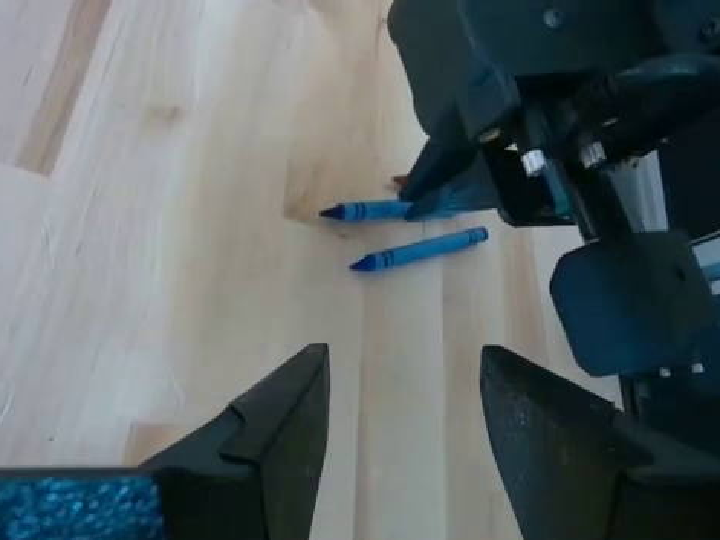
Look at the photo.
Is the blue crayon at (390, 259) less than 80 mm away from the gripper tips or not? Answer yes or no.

No.

